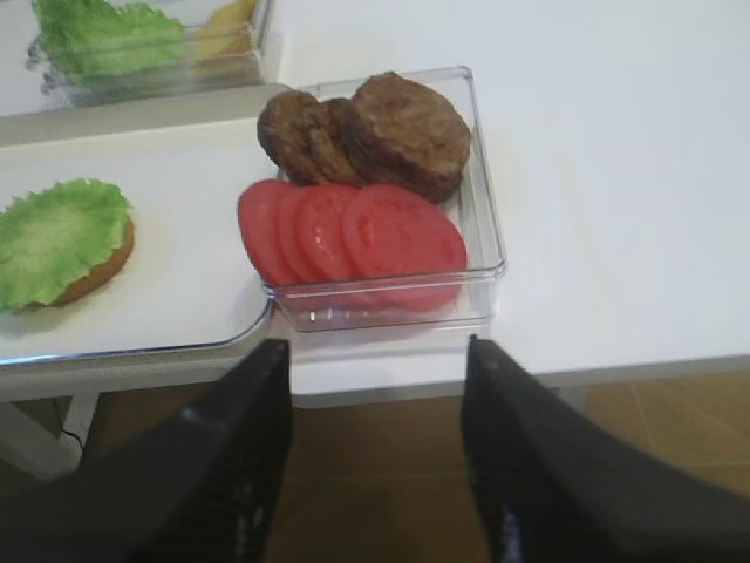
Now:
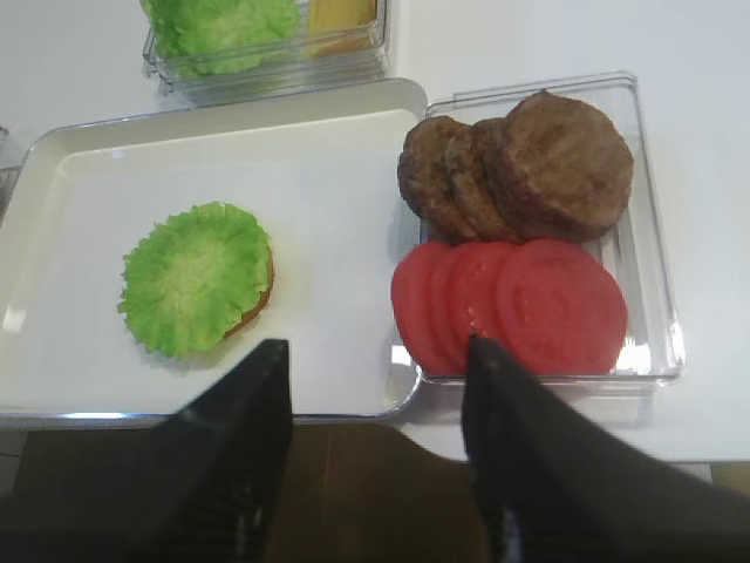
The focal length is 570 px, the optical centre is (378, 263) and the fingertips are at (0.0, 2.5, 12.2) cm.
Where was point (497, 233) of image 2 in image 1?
[349, 182]
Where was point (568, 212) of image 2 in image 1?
[410, 157]
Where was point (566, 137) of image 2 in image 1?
[411, 108]
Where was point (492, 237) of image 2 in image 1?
[344, 183]
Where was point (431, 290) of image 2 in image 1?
[280, 214]
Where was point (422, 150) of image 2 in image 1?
[281, 109]
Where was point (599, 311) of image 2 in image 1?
[440, 249]
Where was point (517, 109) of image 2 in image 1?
[368, 80]
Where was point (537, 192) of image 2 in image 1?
[381, 137]
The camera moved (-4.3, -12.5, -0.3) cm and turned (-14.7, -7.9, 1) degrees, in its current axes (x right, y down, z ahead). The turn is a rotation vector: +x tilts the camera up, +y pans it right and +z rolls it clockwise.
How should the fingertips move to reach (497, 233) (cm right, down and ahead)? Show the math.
Match in image 1: (349, 182)
Lens distortion: small
Corrected for the turn = (349, 182) rotated by (14.7, 7.9, -1) degrees = (426, 23)
Shift in y = 23 - 233 = -210 px
Pixels from centre = 23 - 263 = -240 px
Depth = (focal length * move down - pixels from centre * move ahead) / shift = (570 * (-12.5) - (-240) * (-0.3)) / (-210) = (-7125 - 72) / (-210) = -7197 / (-210) = 34.3 cm
Right of the camera = (x - centre x) * depth / focal length = (497 - 378) * 34.3 / 570 = 7.2 cm
Down from the camera = (y - centre y) * depth / focal length = (233 - 263) * 34.3 / 570 = -1.8 cm
From the fingertips = (right, down, depth) - fingertips = (7.2, -1.8, 34.3) - (0.0, 2.5, 12.2) = (7.2, -4.3, 22.1) cm
Between the fingers? no
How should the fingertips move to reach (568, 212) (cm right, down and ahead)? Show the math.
Match in image 1: (410, 157)
Lens distortion: small
Corrected for the turn = (410, 157) rotated by (14.7, 7.9, -1) degrees = (493, -11)
Shift in y = -11 - 212 = -223 px
Pixels from centre = -11 - 263 = -274 px
Depth = (focal length * move down - pixels from centre * move ahead) / shift = (570 * (-12.5) - (-274) * (-0.3)) / (-223) = (-7125 - 82.2) / (-223) = -7207.2 / (-223) = 32.3 cm
Right of the camera = (x - centre x) * depth / focal length = (568 - 378) * 32.3 / 570 = 10.8 cm
Down from the camera = (y - centre y) * depth / focal length = (212 - 263) * 32.3 / 570 = -2.9 cm
From the fingertips = (right, down, depth) - fingertips = (10.8, -2.9, 32.3) - (0.0, 2.5, 12.2) = (10.8, -5.4, 20.1) cm
Between the fingers? no
